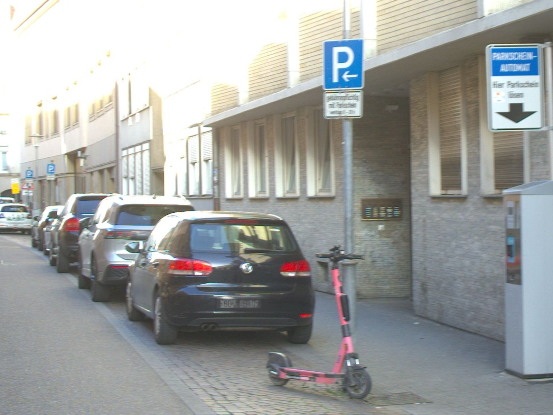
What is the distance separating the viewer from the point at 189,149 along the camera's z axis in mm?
30465

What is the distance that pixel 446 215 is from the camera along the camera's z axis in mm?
14437

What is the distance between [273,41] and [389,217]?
16.9 ft

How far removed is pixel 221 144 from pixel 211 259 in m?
14.2

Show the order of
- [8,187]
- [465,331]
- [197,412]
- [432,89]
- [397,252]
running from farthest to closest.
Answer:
[8,187] → [397,252] → [432,89] → [465,331] → [197,412]

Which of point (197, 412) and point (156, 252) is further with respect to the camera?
point (156, 252)

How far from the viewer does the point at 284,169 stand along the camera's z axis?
2173 centimetres

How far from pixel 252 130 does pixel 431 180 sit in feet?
30.0

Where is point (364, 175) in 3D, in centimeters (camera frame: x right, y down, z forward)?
(132, -48, 1780)

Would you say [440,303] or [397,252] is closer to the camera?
[440,303]

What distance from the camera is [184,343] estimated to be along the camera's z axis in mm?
12905

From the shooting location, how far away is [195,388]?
33.2 ft

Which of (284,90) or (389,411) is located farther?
(284,90)

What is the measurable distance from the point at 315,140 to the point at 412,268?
3254mm

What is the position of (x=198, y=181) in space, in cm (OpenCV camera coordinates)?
(-200, -66, 3023)

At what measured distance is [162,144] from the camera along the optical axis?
34715 mm

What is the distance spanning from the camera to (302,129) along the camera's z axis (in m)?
21.6

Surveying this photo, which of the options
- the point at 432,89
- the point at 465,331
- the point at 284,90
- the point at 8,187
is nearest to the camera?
the point at 465,331

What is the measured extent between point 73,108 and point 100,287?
139ft

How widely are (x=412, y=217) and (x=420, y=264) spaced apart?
711 millimetres

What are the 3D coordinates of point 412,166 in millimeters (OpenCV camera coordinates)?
(2055, -613, 17866)

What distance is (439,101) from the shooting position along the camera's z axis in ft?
47.8

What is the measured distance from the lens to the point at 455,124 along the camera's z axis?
1447cm
